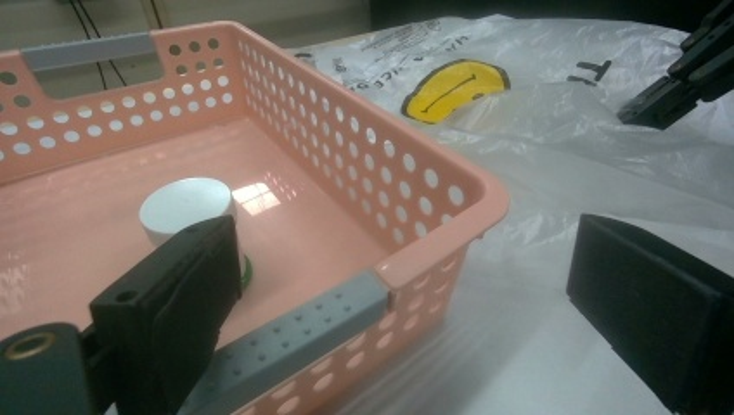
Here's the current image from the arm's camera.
From the viewpoint of this photo, the jar at 186,208 is 16.9 centimeters away.
The estimated depth of point 250,234 from the camera is 23.3 centimeters.
Between point 134,263 and point 295,189, the greater distance from the camera belongs to point 295,189.
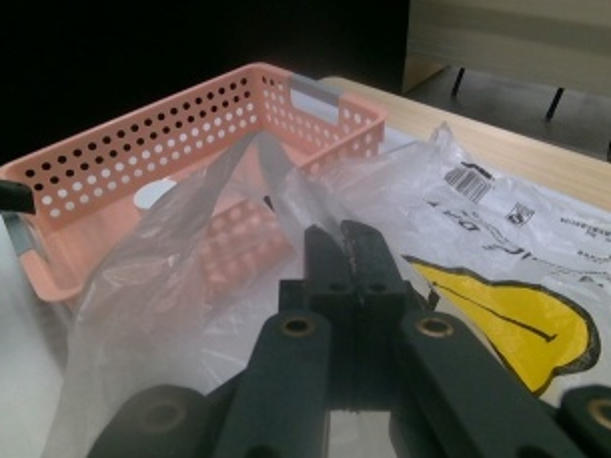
From the viewpoint of this photo, point 527,11 is 133.1 centimeters away.
The estimated depth of point 55,131 from the camera is 79.0 centimeters.
Between point 431,113 and point 607,133, the greater distance from the camera belongs to point 607,133.
